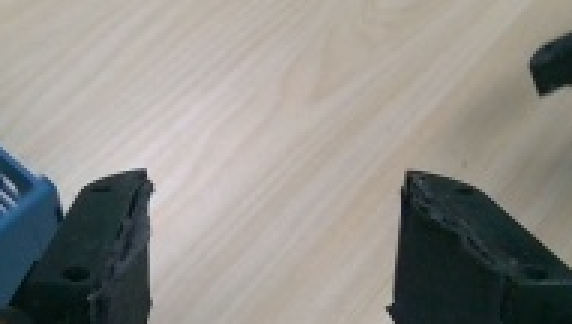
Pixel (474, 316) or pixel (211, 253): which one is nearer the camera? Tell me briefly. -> Pixel (474, 316) is in front.
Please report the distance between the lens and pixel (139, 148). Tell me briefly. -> I'd estimate 34.0 centimetres.
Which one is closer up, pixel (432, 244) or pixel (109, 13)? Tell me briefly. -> Should be pixel (432, 244).
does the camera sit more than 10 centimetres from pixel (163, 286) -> yes
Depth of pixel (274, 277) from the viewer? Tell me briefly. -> Maybe 30.7 centimetres.
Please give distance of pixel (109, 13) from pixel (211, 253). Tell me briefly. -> Close to 17.4 centimetres.
